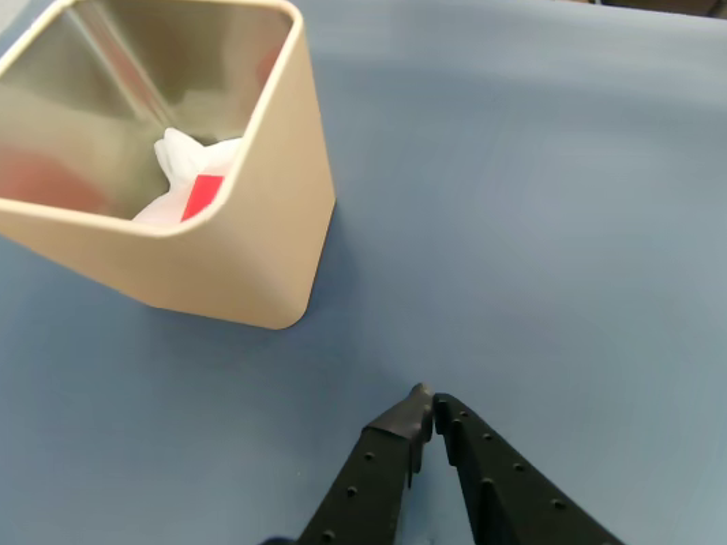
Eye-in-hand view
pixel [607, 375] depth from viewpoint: 186 mm.
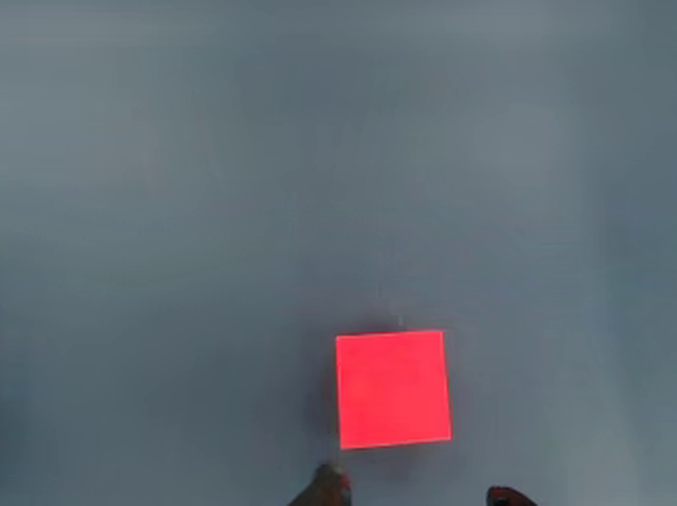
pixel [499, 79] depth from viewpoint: 255 mm.
